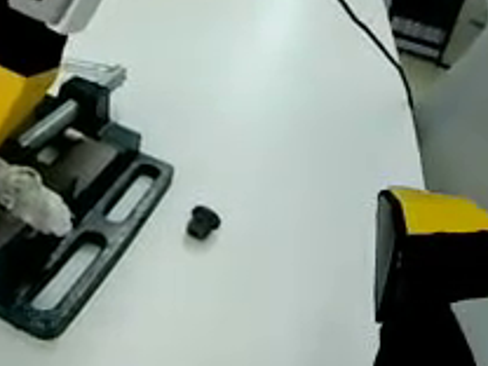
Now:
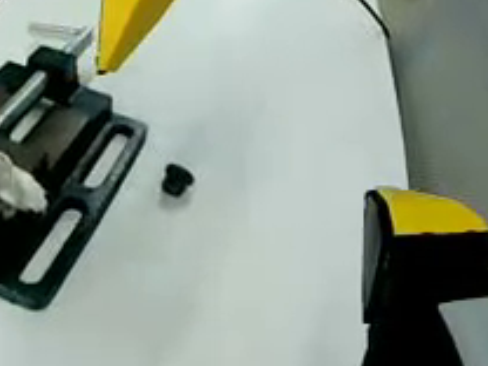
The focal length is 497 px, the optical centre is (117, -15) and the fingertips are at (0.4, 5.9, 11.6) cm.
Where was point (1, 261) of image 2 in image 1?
[14, 284]
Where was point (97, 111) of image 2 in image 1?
[125, 147]
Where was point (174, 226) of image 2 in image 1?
[197, 265]
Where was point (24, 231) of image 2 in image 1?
[42, 255]
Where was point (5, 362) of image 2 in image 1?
out of view
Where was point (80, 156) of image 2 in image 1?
[105, 189]
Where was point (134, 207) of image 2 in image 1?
[157, 245]
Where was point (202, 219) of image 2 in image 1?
[225, 260]
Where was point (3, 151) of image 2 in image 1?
[33, 167]
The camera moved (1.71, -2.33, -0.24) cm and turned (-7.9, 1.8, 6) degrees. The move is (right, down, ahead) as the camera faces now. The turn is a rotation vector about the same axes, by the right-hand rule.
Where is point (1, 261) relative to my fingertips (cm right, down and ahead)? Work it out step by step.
Same point in image 1: (14, 284)
Lens distortion: large, but it has little effect on this depth
Without the rotation = (14, 284) rotated by (7.9, -1.8, -6) degrees = (32, 208)
Parallax in y = 208 - 261 = -53 px
Pixels from centre = 208 - (-15) = 223 px
Depth = (focal length * move down - pixels from centre * move ahead) / parallax = (497 * (-2.33) - 223 * (-0.24)) / (-53) = (-1158.01 - (-53.52)) / (-53) = -1104.49 / (-53) = 20.8 cm
Right of the camera ~ -5.6 cm
Down from the camera ~ 13.3 cm
Offset = (right, down, depth) - fingertips = (-5.6, 13.3, 20.8) - (0.4, 5.9, 11.6) = (-6.0, 7.4, 9.2) cm
If I closed now, would that point be between the fingertips? no
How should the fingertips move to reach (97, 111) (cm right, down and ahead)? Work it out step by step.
Same point in image 1: (125, 147)
Lens distortion: small
Without the rotation = (125, 147) rotated by (7.9, -1.8, -6) degrees = (122, 73)
Parallax in y = 73 - 111 = -38 px
Pixels from centre = 73 - (-15) = 88 px
Depth = (focal length * move down - pixels from centre * move ahead) / parallax = (497 * (-2.33) - 88 * (-0.24)) / (-38) = (-1158.01 - (-21.12)) / (-38) = -1136.89 / (-38) = 29.9 cm
Right of the camera ~ -1.2 cm
Down from the camera ~ 7.8 cm
Offset = (right, down, depth) - fingertips = (-1.2, 7.8, 29.9) - (0.4, 5.9, 11.6) = (-1.6, 1.9, 18.3) cm
If I closed now, would that point be between the fingertips? no
